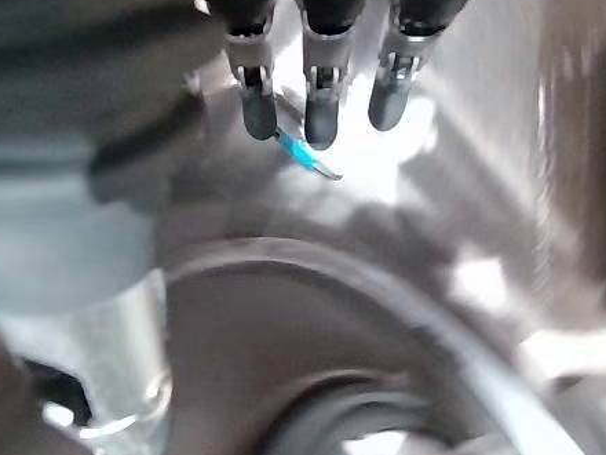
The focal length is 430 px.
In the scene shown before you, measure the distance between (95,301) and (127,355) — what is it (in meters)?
0.018

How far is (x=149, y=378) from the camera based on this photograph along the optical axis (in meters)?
0.096

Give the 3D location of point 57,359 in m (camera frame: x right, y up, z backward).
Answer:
(-0.050, -0.027, -0.084)

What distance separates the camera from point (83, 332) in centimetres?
8.0

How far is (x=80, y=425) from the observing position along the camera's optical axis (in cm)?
10.0

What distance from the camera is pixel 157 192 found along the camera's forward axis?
69mm

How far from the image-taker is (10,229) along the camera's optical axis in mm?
62

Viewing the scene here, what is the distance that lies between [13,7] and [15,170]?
0.021m

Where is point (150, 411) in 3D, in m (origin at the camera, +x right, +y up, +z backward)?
(-0.037, -0.045, -0.102)

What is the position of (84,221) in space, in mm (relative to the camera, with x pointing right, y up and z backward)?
(-34, 1, -65)

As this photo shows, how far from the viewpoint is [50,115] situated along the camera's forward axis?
5.2 cm

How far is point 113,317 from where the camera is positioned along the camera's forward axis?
8.0 centimetres

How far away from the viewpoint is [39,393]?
87mm

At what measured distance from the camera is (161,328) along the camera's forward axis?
9.4 centimetres

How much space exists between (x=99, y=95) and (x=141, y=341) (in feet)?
0.175

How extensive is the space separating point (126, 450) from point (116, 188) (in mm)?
79
